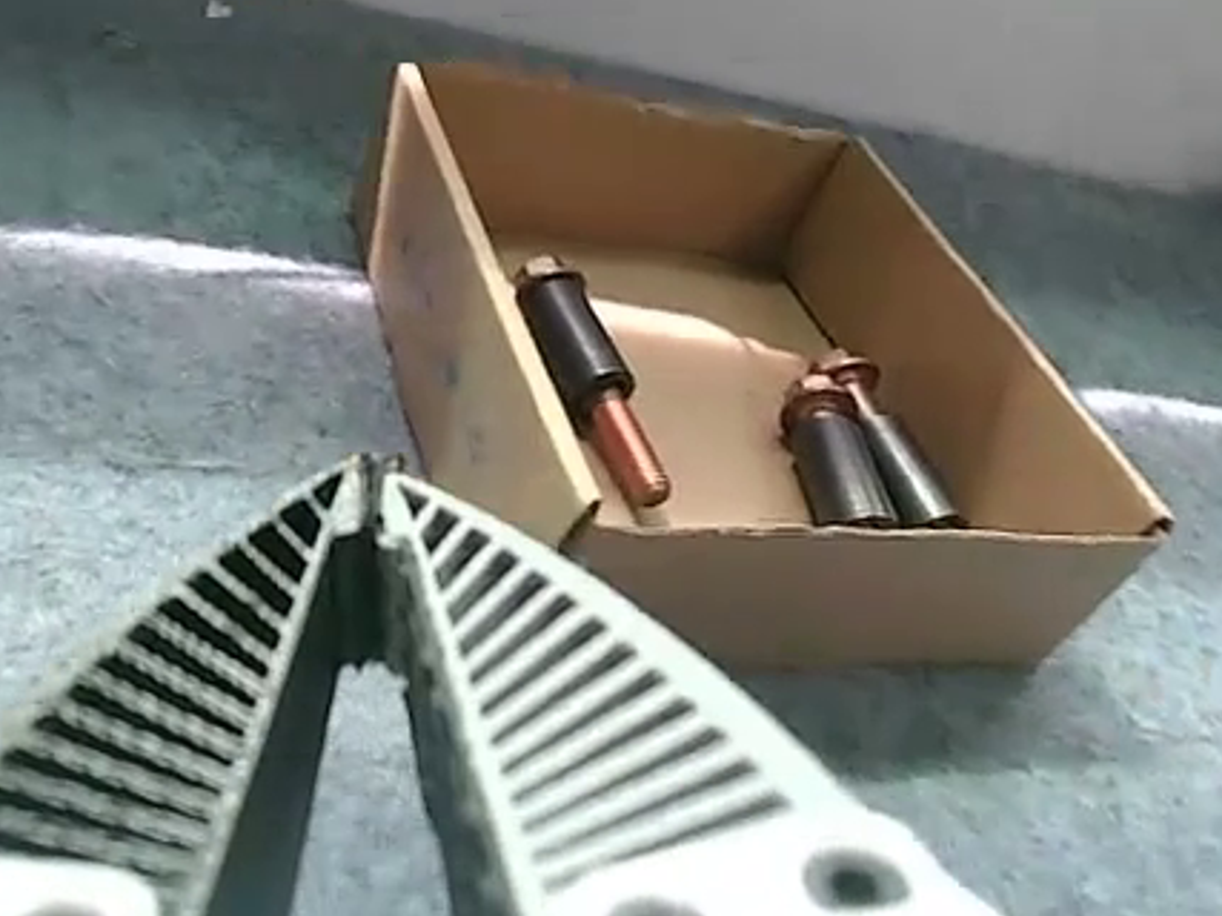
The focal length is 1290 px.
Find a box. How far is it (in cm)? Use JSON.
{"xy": [828, 593], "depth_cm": 26.5}
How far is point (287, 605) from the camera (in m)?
0.111
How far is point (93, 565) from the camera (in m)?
0.247
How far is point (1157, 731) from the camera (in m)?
0.309
